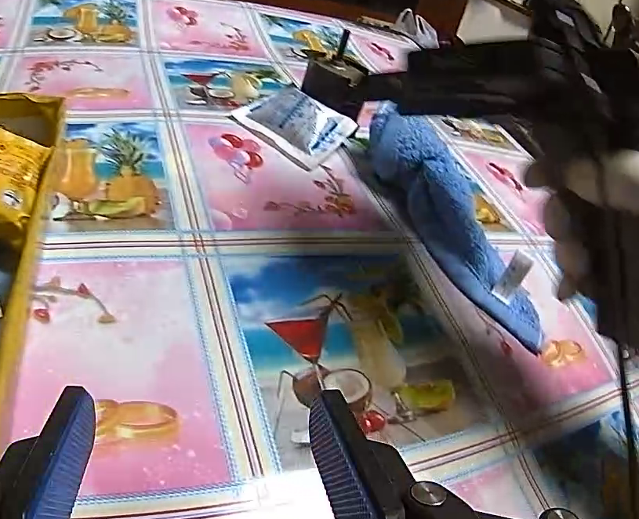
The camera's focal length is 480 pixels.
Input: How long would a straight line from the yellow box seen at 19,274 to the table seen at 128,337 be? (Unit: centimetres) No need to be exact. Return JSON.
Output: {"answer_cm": 7}
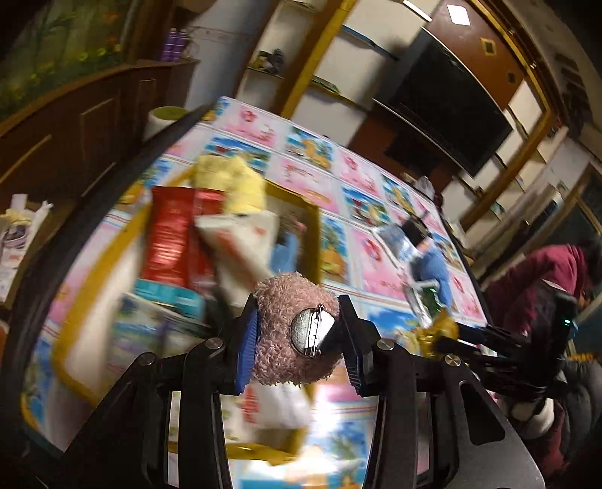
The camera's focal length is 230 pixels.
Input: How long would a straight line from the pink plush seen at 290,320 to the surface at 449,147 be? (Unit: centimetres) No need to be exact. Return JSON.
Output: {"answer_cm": 197}
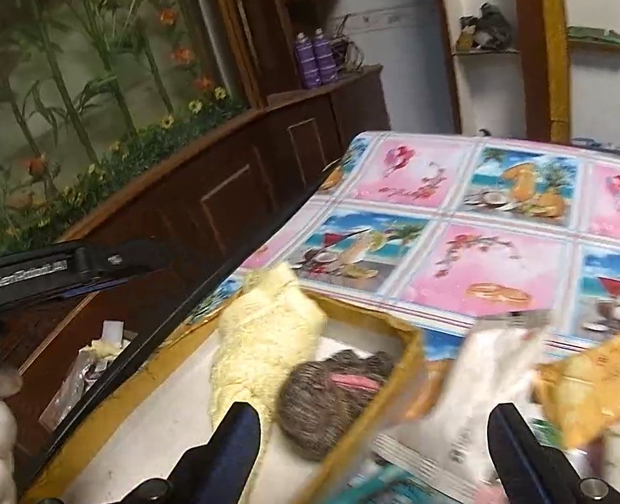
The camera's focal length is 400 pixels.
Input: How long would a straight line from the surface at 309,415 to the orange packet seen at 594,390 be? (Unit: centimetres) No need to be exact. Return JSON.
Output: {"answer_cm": 17}
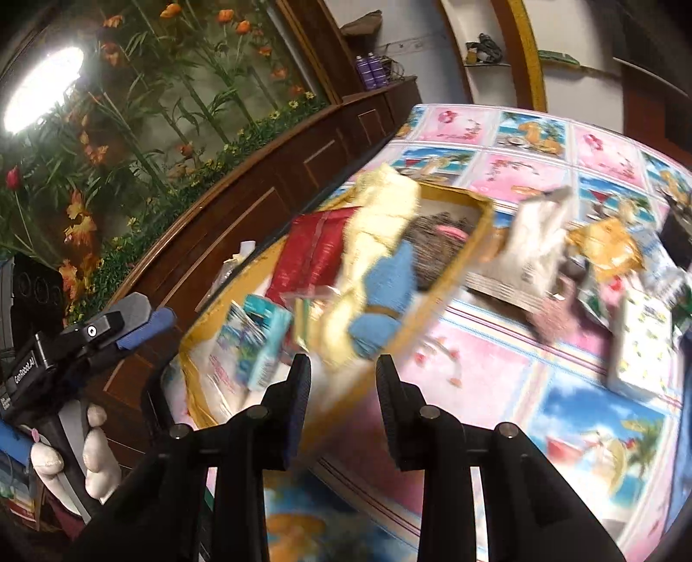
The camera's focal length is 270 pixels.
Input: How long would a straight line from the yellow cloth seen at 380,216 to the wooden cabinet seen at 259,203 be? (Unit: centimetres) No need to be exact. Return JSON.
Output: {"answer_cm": 90}
